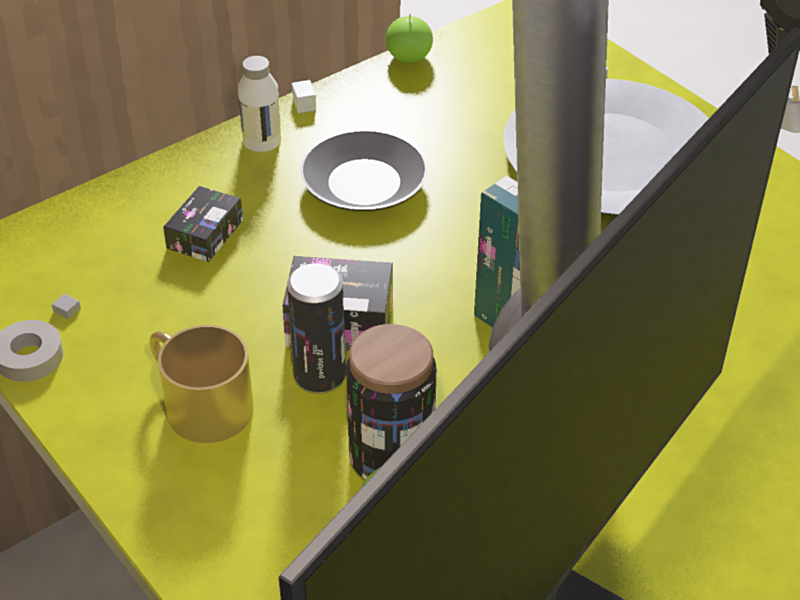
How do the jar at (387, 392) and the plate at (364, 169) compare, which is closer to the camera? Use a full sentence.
For the jar at (387, 392) versus the plate at (364, 169), closer to the camera is the jar.
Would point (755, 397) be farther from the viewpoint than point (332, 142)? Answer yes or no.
No.
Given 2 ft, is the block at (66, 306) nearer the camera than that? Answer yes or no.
No.
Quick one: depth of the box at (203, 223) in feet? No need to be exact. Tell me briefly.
The box at (203, 223) is at a depth of 5 ft.
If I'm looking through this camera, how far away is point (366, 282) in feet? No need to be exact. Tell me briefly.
Along the camera's viewing axis, point (366, 282) is 5 ft out.
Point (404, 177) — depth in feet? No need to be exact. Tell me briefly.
The range from the camera to point (404, 177) is 5 ft.
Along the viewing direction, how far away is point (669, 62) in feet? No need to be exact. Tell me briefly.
The depth of point (669, 62) is 11 ft.
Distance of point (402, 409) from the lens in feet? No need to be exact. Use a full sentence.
The estimated depth of point (402, 409) from the camera is 4 ft.
